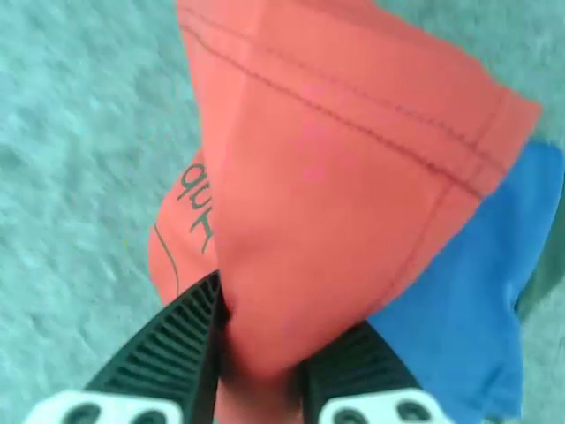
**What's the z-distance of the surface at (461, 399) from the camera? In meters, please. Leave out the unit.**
0.22

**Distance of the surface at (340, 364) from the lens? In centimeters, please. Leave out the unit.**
9

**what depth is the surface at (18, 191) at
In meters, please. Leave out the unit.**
0.23

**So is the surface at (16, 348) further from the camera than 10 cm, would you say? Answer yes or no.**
yes

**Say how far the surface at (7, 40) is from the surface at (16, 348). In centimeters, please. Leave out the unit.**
18

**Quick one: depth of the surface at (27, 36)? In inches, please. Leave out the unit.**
8

